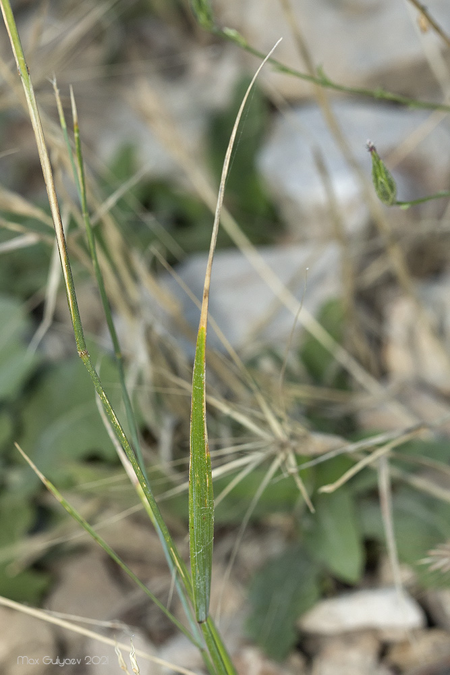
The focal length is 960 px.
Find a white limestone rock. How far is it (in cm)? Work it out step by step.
Position in the image: (364, 613)
Opposite edges: (301, 617), (422, 611)
Span in the image = sqrt((422 - 301)**2 + (617 - 611)**2) = 121 px
True span ~ 3.8 cm
Depth = focal length * true span / span in the image = 960 * 3.8 / 121 = 30.1 cm
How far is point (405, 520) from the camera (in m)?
0.315
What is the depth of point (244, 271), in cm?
43.9
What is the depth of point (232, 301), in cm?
42.5
